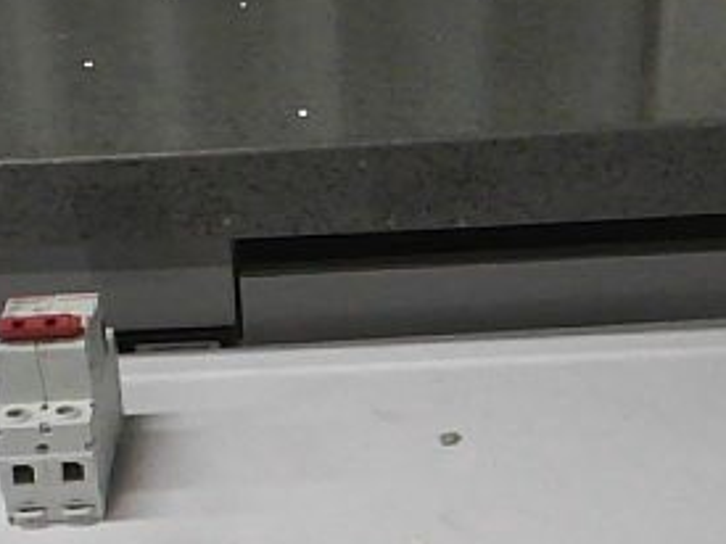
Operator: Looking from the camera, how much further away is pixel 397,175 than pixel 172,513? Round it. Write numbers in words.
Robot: three inches
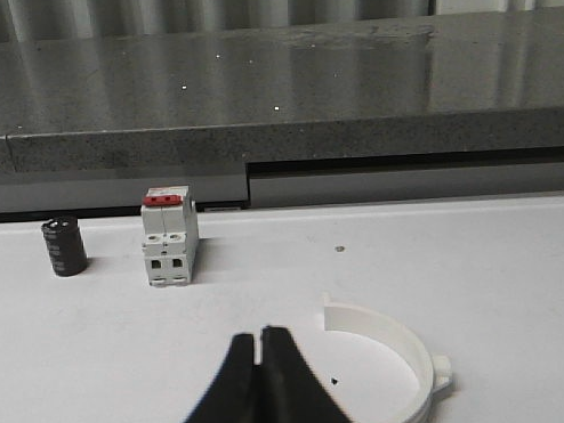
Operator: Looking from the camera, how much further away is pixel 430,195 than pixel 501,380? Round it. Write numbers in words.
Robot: nine inches
